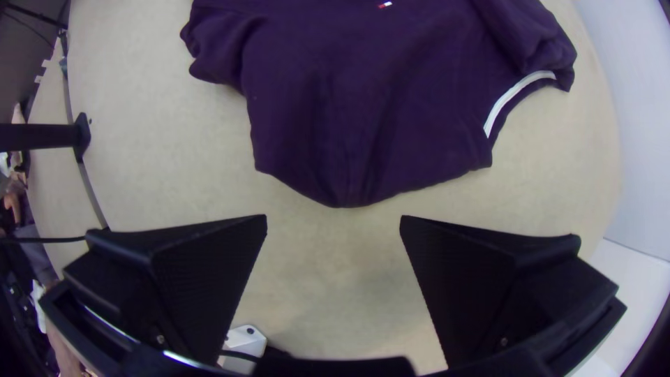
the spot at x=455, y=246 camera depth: 6.6 cm
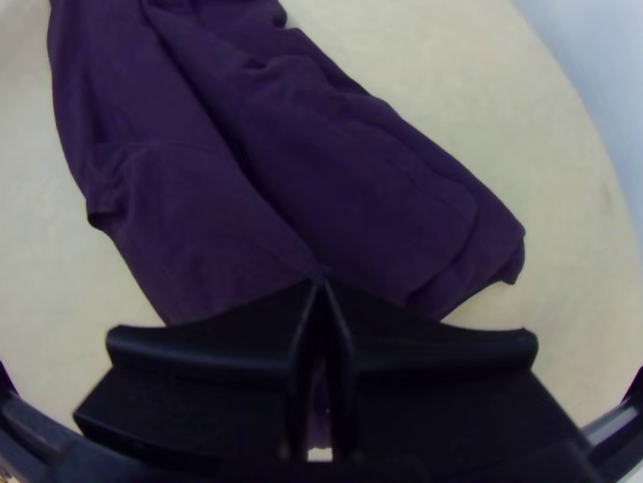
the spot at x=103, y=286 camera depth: 18.8 cm
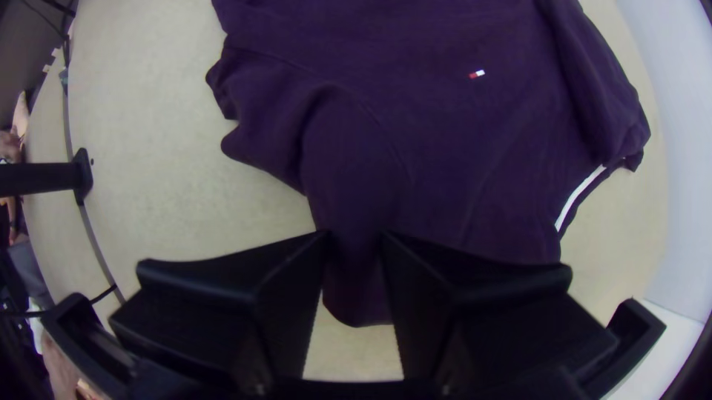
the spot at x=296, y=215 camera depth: 15.4 cm
